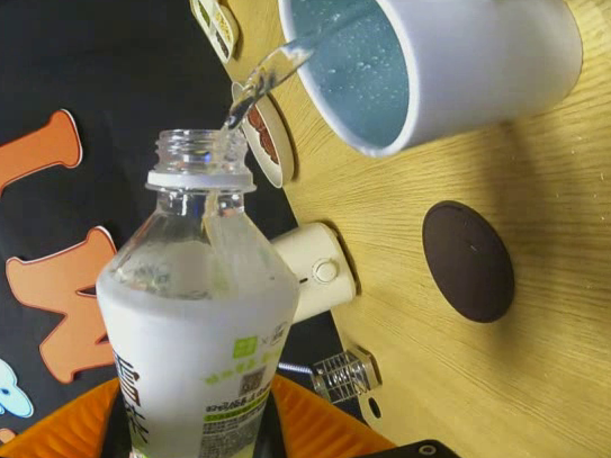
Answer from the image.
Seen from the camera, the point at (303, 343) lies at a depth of 75cm.
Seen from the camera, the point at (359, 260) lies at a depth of 45cm.
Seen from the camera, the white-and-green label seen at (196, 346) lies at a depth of 8cm.
